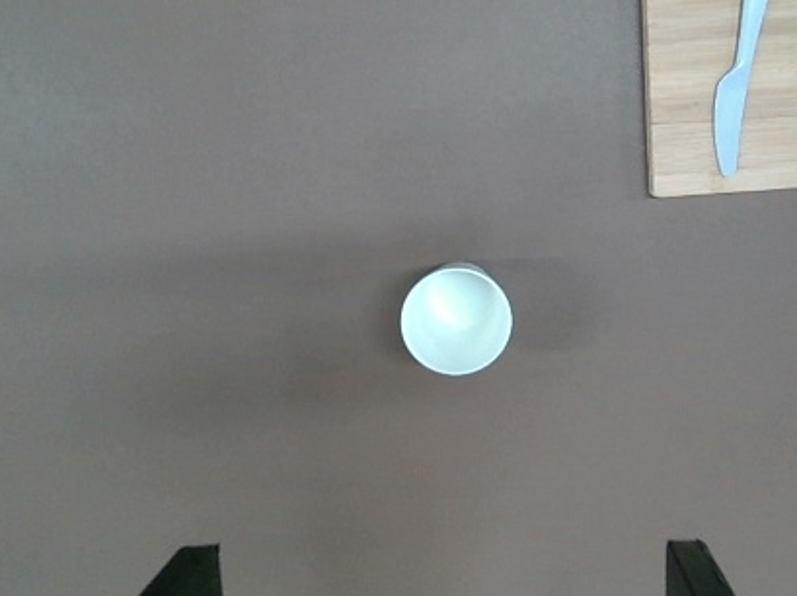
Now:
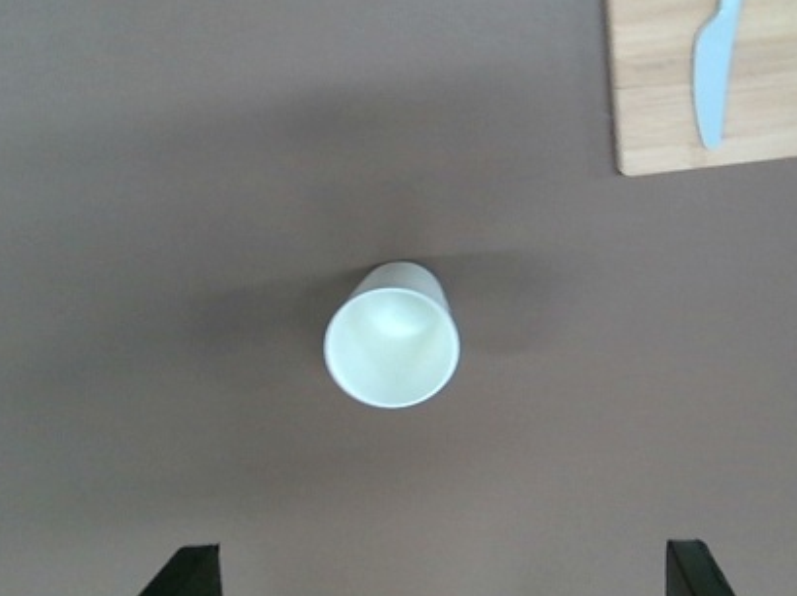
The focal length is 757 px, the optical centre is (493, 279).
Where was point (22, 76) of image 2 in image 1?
[169, 92]
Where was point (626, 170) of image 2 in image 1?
[656, 192]
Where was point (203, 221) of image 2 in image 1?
[300, 218]
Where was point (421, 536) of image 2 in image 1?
[461, 521]
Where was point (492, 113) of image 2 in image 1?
[547, 141]
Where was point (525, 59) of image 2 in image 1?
[576, 97]
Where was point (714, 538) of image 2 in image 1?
[721, 540]
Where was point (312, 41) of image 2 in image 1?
[405, 75]
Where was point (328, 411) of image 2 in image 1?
[388, 395]
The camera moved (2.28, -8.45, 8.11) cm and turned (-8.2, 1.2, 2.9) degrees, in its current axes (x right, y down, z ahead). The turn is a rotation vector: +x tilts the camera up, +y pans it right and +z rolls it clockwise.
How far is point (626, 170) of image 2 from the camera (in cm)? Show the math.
Match in image 1: (656, 192)
Lens distortion: small
Corrected for the turn = (656, 192) rotated by (8.2, -1.2, -2.9) degrees = (636, 72)
Shift in y = 72 - 170 = -98 px
Pixels from centre = 72 - 279 = -207 px
Depth = (focal length * move down - pixels from centre * move ahead) / shift = (757 * (-8.45) - (-207) * 8.11) / (-98) = (-6396.65 - (-1678.77)) / (-98) = -4717.88 / (-98) = 48.1 cm
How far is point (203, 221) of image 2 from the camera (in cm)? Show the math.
Match in image 1: (300, 218)
Lens distortion: small
Corrected for the turn = (300, 218) rotated by (8.2, -1.2, -2.9) degrees = (273, 117)
Shift in y = 117 - 221 = -104 px
Pixels from centre = 117 - 279 = -162 px
Depth = (focal length * move down - pixels from centre * move ahead) / shift = (757 * (-8.45) - (-162) * 8.11) / (-104) = (-6396.65 - (-1313.82)) / (-104) = -5082.83 / (-104) = 48.9 cm
